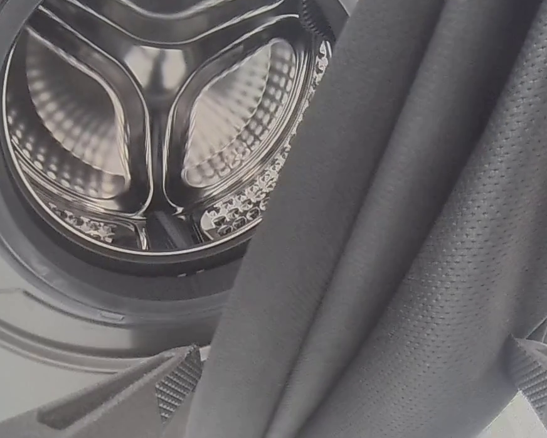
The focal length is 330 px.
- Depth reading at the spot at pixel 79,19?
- ~0.346 metres.
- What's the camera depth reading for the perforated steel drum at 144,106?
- ~0.446 metres.
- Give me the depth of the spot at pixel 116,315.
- ~0.264 metres.
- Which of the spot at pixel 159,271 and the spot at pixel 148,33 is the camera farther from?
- The spot at pixel 148,33.
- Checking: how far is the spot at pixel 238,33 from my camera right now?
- ~0.442 metres.
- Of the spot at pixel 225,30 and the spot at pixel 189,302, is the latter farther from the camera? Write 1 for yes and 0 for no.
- 0
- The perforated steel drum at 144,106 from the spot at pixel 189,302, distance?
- ~0.294 metres.
